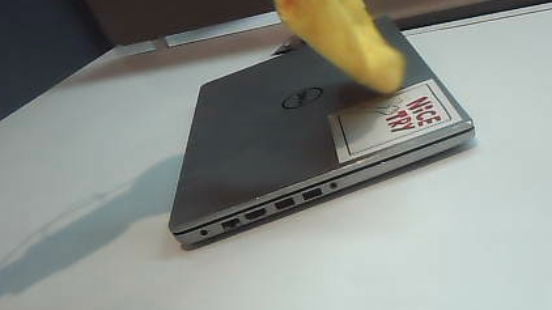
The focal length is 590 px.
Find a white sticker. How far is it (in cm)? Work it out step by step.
Pixel: (377, 124)
Edge pixels: (335, 138), (446, 100)
Span in pixels = √((446 - 335)² + (138 - 100)²) = 117 px
Actual span ≈ 8.9 cm
Distance = focal length × actual span / span in pixels = 590 × 8.9 / 117 = 44.9 cm
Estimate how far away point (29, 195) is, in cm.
64.3
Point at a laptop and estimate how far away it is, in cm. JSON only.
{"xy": [287, 132], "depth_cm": 49.7}
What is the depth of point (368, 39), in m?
0.46
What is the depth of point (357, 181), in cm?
42.3
